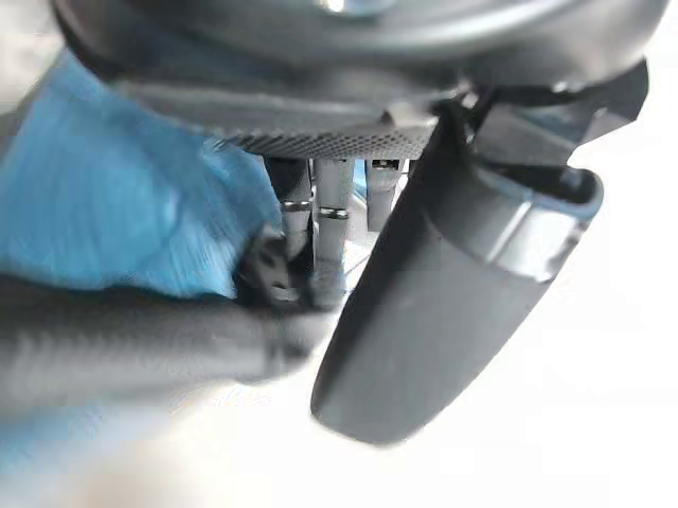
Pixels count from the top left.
Operator: Is the camera closer to point 366,121 than to point 314,145?
[1] Yes
[2] No
Robot: 1
Operator: From this vantage point, how far off is point 305,138?
[1] 0.043 m
[2] 0.015 m
[3] 0.073 m
[4] 0.025 m
Robot: 3
Operator: Can you see whether point 262,131 or point 89,381 is farther from the camera?
[1] point 262,131
[2] point 89,381
Robot: 2
Operator: Guess how far point 638,35 is from the lens.
[1] 0.040 m
[2] 0.029 m
[3] 0.020 m
Robot: 1
Operator: please estimate depth for point 191,126
[1] 0.062 m
[2] 0.030 m
Robot: 1
